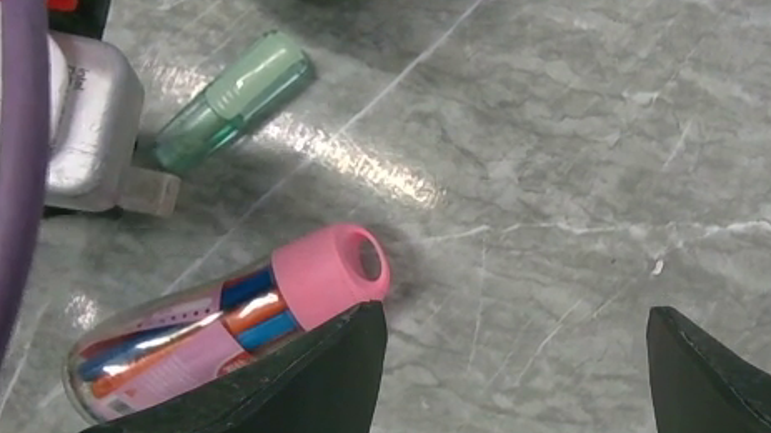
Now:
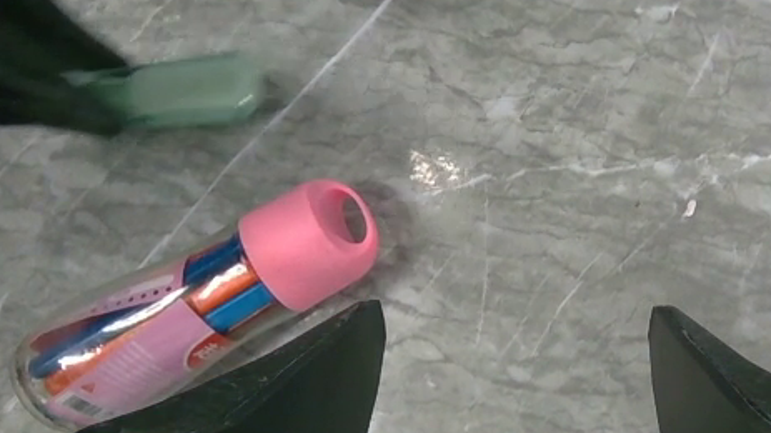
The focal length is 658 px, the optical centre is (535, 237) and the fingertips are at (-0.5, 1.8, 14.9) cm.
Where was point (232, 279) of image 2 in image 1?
[264, 306]
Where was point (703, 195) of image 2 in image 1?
[670, 257]
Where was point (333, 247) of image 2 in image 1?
[352, 282]
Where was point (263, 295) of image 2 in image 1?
[289, 320]
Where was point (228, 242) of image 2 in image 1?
[262, 272]
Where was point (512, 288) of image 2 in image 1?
[501, 326]
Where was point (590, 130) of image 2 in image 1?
[577, 194]
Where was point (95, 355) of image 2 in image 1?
[139, 365]
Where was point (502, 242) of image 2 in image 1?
[495, 285]
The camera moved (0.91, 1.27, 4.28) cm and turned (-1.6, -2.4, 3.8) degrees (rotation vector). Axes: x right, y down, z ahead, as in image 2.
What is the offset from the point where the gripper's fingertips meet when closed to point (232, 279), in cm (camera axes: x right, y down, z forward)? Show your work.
In image 1: (264, 306)
Lens distortion: small
With the camera's turn undone = (264, 306) rotated by (1.6, 2.4, -3.8) degrees = (301, 303)
Shift in x = 301 - 232 = 69 px
Pixels from centre = 301 - 535 = -234 px
Depth = (focal length × move right - pixels from centre × move ahead) / shift = (658 × 0.91 - (-234) × 4.28) / 69 = (598.78 - (-1001.52)) / 69 = 1600.3 / 69 = 23.2 cm
Right of the camera = (x - centre x) × depth / focal length = (232 - 535) × 23.2 / 658 = -10.7 cm
Down from the camera = (y - centre y) × depth / focal length = (279 - 237) × 23.2 / 658 = 1.5 cm
Offset = (right, down, depth) - fingertips = (-10.7, 1.5, 23.2) - (-0.5, 1.8, 14.9) = (-10.2, -0.3, 8.3) cm
Between the fingers? no
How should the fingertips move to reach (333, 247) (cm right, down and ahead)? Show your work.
In image 1: (352, 282)
Lens distortion: small
With the camera's turn undone = (352, 282) rotated by (1.6, 2.4, -3.8) degrees = (384, 274)
Shift in x = 384 - 333 = 51 px
Pixels from centre = 384 - 535 = -151 px
Depth = (focal length × move right - pixels from centre × move ahead) / shift = (658 × 0.91 - (-151) × 4.28) / 51 = (598.78 - (-646.28)) / 51 = 1245.06 / 51 = 24.4 cm
Right of the camera = (x - centre x) × depth / focal length = (333 - 535) × 24.4 / 658 = -7.5 cm
Down from the camera = (y - centre y) × depth / focal length = (247 - 237) × 24.4 / 658 = 0.4 cm
Offset = (right, down, depth) - fingertips = (-7.5, 0.4, 24.4) - (-0.5, 1.8, 14.9) = (-7.0, -1.4, 9.5) cm
Between the fingers? no
